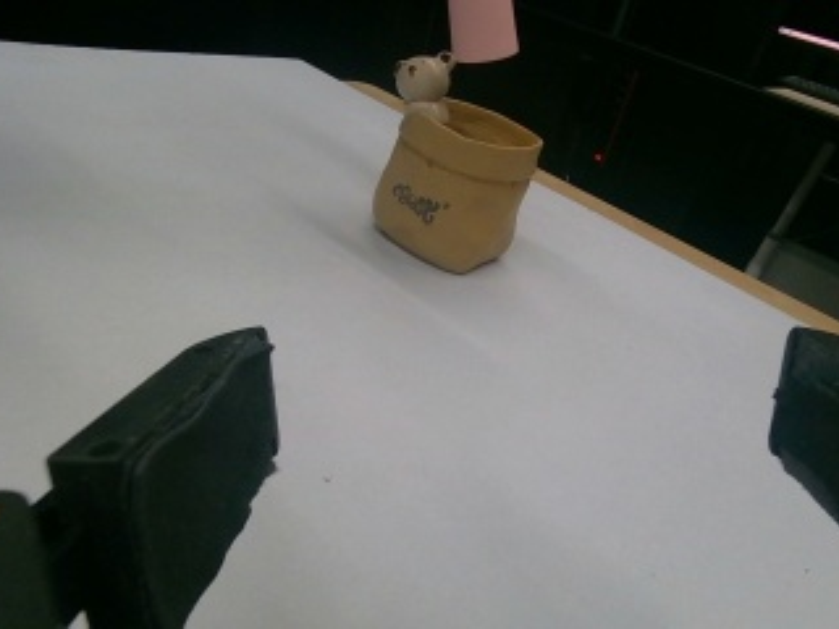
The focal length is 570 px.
Question: Give your best guess for how wide the tan holder is. Give it in cm. Digits only.
Answer: 7.6

